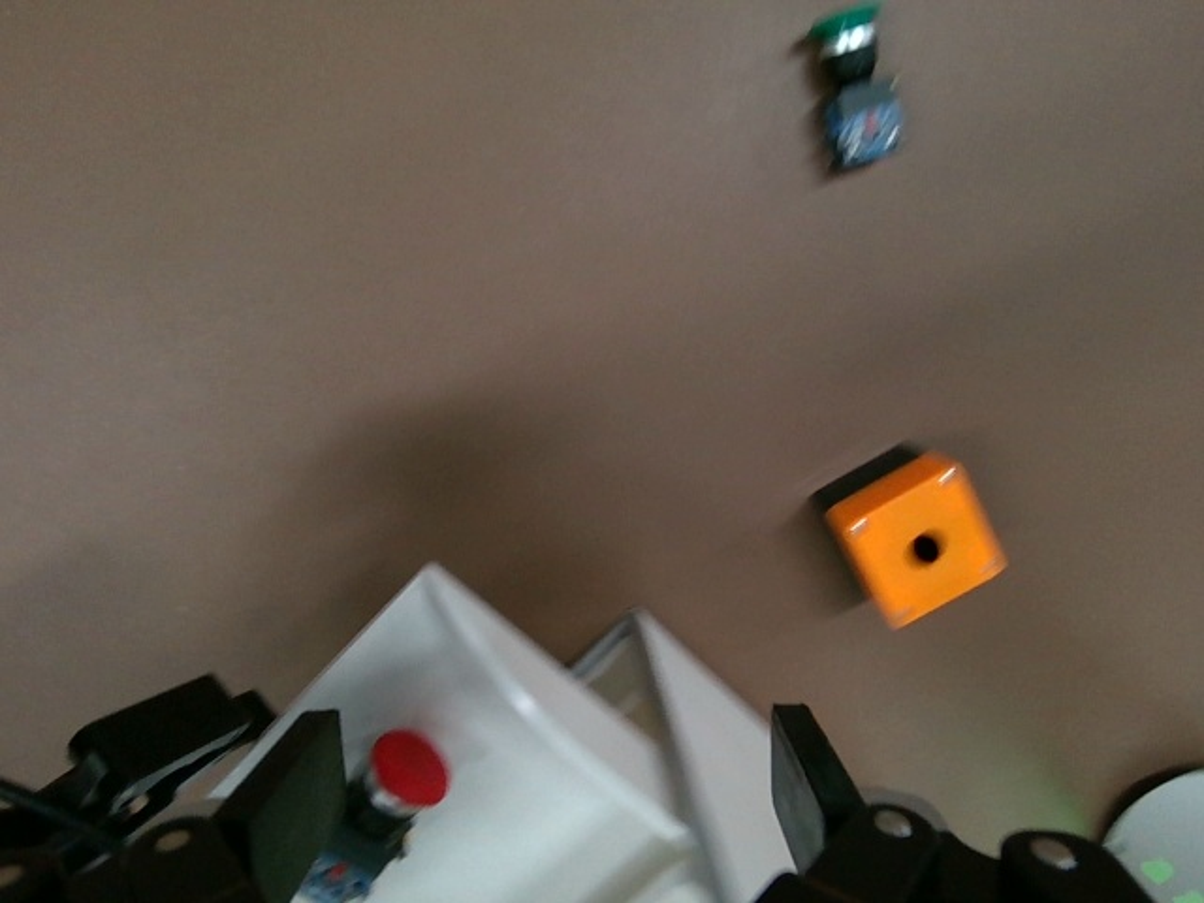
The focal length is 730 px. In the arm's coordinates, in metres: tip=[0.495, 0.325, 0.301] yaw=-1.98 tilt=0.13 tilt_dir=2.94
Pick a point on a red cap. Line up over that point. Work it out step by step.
Red cap: at (411, 772)
Spot straight below the gripper: (571, 434)
Error right in the image: about -0.070 m
Error up in the image: about -0.109 m
Image right, in the arm's axes = (cos(yaw), sin(yaw)) = (cos(-1.98), sin(-1.98)) = (-0.398, -0.917)
Image up, in the arm's axes = (-sin(yaw), cos(yaw)) = (0.917, -0.398)
Move = error right * image right + error up * image up = -0.070 * (-0.398, -0.917) + (-0.109) * (0.917, -0.398) = (-0.072, 0.108) m
Target = tip + move = (0.495, 0.325) + (-0.072, 0.108) = (0.423, 0.433) m
Length of the move = sqrt((-0.072)^2 + 0.108^2) = 0.130 m
Already lined up (within 0.02 m)? 0.130 >= 0.02, so no
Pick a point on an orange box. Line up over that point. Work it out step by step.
Orange box: at (905, 516)
Spot straight below the gripper: (571, 434)
Error right in the image: about 0.194 m
Error up in the image: about -0.041 m
Image right, in the arm's axes = (cos(yaw), sin(yaw)) = (cos(-1.98), sin(-1.98)) = (-0.398, -0.917)
Image up, in the arm's axes = (-sin(yaw), cos(yaw)) = (0.917, -0.398)
Move = error right * image right + error up * image up = 0.194 * (-0.398, -0.917) + (-0.041) * (0.917, -0.398) = (-0.115, -0.162) m
Target = tip + move = (0.495, 0.325) + (-0.115, -0.162) = (0.380, 0.163) m
Length of the move = sqrt((-0.115)^2 + (-0.162)^2) = 0.199 m
Already lined up (within 0.02 m)? 0.199 >= 0.02, so no
